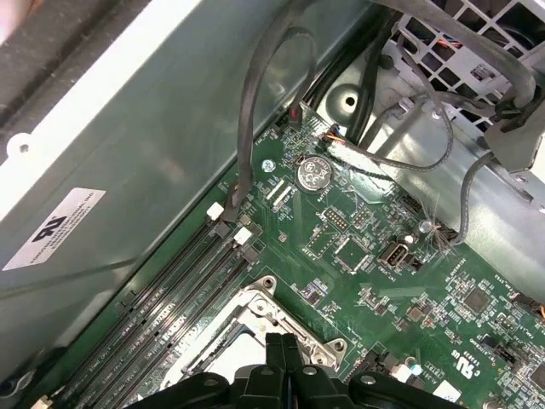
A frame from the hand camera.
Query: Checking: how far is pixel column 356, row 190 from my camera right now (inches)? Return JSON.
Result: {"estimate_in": 8.0}
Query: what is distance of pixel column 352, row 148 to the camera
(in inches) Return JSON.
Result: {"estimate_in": 7.3}
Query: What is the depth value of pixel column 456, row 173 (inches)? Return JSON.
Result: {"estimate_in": 8.5}
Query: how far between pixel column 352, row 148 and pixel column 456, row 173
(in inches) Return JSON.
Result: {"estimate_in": 3.2}
